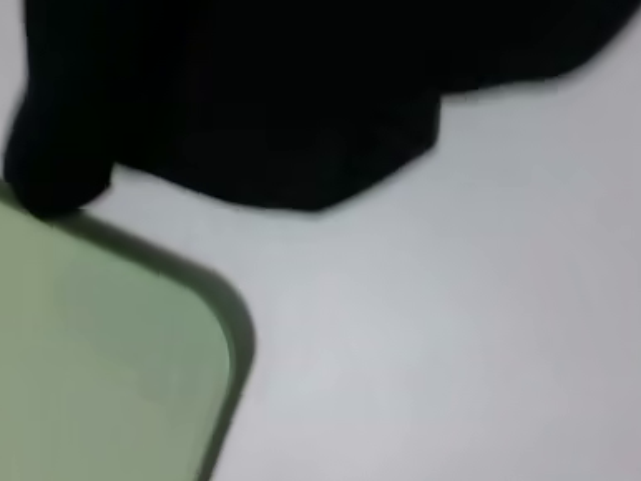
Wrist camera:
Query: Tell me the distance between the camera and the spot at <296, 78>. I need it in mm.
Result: About 420mm
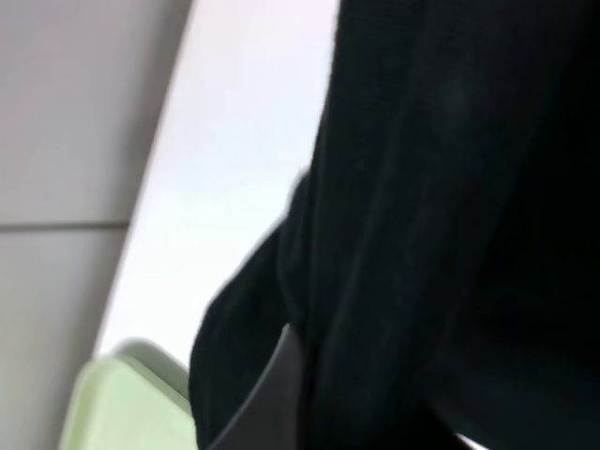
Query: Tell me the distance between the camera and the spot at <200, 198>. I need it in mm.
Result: About 302mm
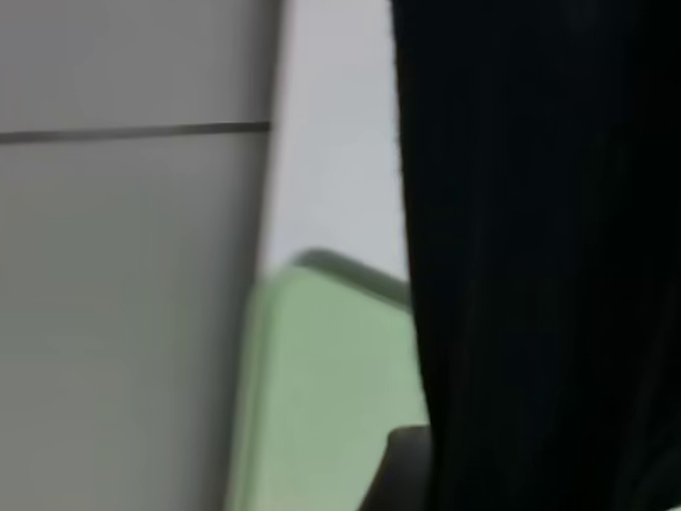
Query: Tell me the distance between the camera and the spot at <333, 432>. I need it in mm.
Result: About 513mm
